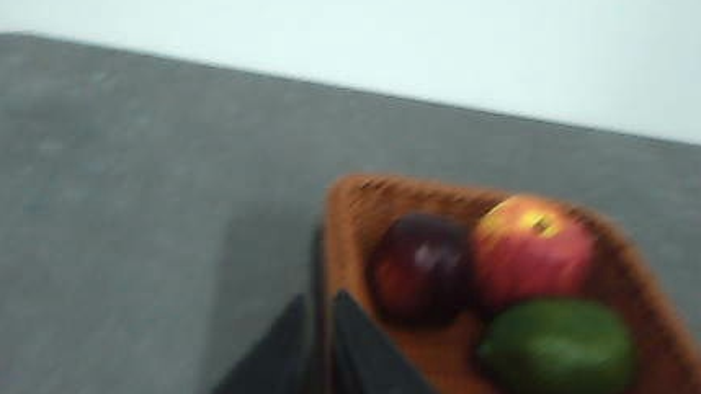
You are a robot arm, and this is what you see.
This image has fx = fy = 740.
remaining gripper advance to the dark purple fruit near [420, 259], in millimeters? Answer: 264 mm
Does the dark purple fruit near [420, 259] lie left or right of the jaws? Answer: right
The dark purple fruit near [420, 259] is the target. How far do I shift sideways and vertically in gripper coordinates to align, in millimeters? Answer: 54 mm to the right, 140 mm down
